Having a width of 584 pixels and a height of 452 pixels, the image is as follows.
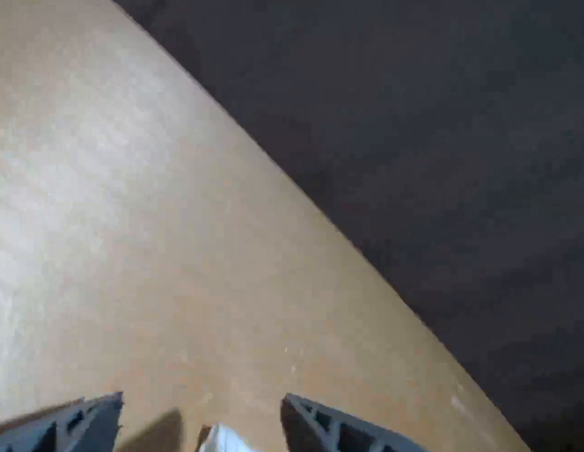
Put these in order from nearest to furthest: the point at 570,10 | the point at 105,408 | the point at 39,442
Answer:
the point at 39,442 < the point at 105,408 < the point at 570,10

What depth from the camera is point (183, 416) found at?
14.9 cm

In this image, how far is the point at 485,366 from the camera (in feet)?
3.908

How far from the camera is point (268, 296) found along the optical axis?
0.724ft

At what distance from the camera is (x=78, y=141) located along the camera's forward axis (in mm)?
169

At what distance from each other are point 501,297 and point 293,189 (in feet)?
2.934

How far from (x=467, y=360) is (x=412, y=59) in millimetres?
806

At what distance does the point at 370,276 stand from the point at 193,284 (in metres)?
0.169

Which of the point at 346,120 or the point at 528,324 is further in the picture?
the point at 528,324

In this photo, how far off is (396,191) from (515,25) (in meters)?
0.347

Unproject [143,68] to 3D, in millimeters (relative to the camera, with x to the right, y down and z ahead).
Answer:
(-74, -83, 225)

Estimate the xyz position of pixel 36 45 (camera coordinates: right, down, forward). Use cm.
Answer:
(-10.5, -7.9, 17.4)

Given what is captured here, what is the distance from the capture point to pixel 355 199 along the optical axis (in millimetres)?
930

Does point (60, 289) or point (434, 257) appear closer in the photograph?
point (60, 289)

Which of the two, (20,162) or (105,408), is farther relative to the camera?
(20,162)

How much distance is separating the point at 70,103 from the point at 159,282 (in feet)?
0.275

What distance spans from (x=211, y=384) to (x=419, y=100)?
28.35 inches

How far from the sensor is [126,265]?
16.1 centimetres

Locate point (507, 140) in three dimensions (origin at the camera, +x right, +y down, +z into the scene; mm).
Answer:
(372, -149, 805)

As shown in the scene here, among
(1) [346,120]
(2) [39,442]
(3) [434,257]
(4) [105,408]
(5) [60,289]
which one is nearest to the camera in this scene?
(2) [39,442]

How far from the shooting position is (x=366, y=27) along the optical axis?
725mm

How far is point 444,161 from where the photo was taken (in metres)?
0.849

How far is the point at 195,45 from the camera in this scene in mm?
774
